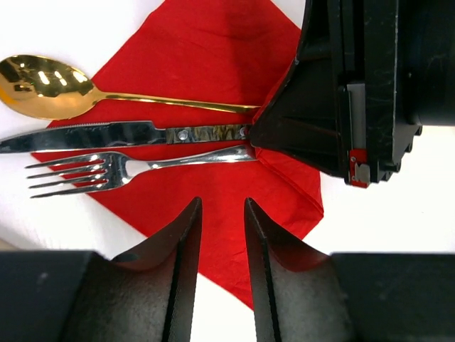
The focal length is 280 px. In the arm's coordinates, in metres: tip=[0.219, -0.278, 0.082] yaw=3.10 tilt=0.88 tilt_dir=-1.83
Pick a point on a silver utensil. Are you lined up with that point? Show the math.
Silver utensil: pixel (124, 133)
Where the gripper would land if lowered straight down: (201, 194)
Gap right in the picture ≈ -0.055 m
Gap up in the picture ≈ 0.044 m
Picture right, in the arm's axes = (cos(yaw), sin(yaw)) = (cos(3.10), sin(3.10)) = (-0.999, 0.042)
Picture up, in the arm's axes = (-sin(yaw), cos(yaw)) = (-0.042, -0.999)
Move = gap right · picture right + gap up · picture up = -0.055 · (-0.999, 0.042) + 0.044 · (-0.042, -0.999) = (0.053, -0.046) m
Goal = tip + move = (0.219, -0.278) + (0.053, -0.046) = (0.272, -0.324) m
Distance to move = √(0.053² + (-0.046)²) = 0.070 m
Lined up (within 0.02 m)? 0.070 ≥ 0.02, so no
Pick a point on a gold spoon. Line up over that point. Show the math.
Gold spoon: pixel (40, 87)
Where the gripper would land if lowered straight down: (201, 194)
Gap right in the picture ≈ -0.100 m
Gap up in the picture ≈ 0.069 m
Picture right, in the arm's axes = (cos(yaw), sin(yaw)) = (cos(3.10), sin(3.10)) = (-0.999, 0.042)
Picture up, in the arm's axes = (-sin(yaw), cos(yaw)) = (-0.042, -0.999)
Move = gap right · picture right + gap up · picture up = -0.100 · (-0.999, 0.042) + 0.069 · (-0.042, -0.999) = (0.097, -0.073) m
Goal = tip + move = (0.219, -0.278) + (0.097, -0.073) = (0.316, -0.351) m
Distance to move = √(0.097² + (-0.073)²) = 0.121 m
Lined up before moving (within 0.02 m)? 0.121 ≥ 0.02, so no
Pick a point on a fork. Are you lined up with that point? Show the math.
Fork: pixel (114, 169)
Where the gripper would land if lowered straight down: (201, 194)
Gap right in the picture ≈ -0.061 m
Gap up in the picture ≈ 0.019 m
Picture right, in the arm's axes = (cos(yaw), sin(yaw)) = (cos(3.10), sin(3.10)) = (-0.999, 0.042)
Picture up, in the arm's axes = (-sin(yaw), cos(yaw)) = (-0.042, -0.999)
Move = gap right · picture right + gap up · picture up = -0.061 · (-0.999, 0.042) + 0.019 · (-0.042, -0.999) = (0.060, -0.022) m
Goal = tip + move = (0.219, -0.278) + (0.060, -0.022) = (0.279, -0.300) m
Distance to move = √(0.060² + (-0.022)²) = 0.064 m
Lined up (within 0.02 m)? 0.064 ≥ 0.02, so no
